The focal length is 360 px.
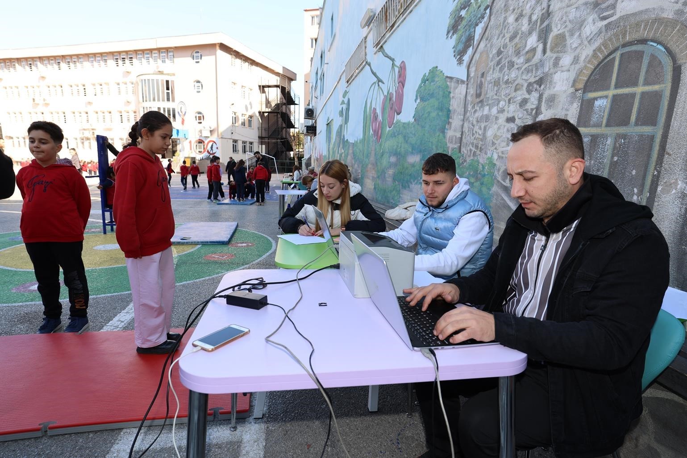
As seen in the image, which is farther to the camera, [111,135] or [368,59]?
[111,135]

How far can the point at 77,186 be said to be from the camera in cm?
299

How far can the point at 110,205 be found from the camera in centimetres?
722

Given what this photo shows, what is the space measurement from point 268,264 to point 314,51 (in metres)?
24.3

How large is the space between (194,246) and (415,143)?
3998mm

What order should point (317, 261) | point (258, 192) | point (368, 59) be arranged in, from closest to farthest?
point (317, 261) < point (368, 59) < point (258, 192)

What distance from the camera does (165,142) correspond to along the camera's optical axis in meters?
2.53

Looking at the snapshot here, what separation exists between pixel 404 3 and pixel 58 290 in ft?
19.5

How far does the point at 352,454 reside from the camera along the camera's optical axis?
185 centimetres

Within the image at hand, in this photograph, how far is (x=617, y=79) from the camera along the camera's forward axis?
201 centimetres

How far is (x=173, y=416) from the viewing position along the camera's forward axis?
2021 millimetres

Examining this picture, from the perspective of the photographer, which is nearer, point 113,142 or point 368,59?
point 368,59

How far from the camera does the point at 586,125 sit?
2211 millimetres

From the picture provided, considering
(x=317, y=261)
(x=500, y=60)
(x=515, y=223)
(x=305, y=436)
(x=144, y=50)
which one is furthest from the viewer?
(x=144, y=50)

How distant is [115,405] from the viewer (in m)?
2.07

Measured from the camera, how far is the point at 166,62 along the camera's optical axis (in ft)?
123

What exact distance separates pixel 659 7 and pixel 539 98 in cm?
93

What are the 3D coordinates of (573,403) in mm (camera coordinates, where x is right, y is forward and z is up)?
(780, 1235, -592)

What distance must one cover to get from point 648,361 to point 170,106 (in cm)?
4207

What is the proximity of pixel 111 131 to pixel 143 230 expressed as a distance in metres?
44.3

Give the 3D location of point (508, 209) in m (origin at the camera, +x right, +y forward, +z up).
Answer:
(1.32, 2.92, 0.16)

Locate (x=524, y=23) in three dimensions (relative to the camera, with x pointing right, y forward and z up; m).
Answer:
(1.41, 2.84, 1.60)

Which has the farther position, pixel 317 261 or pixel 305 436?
pixel 317 261
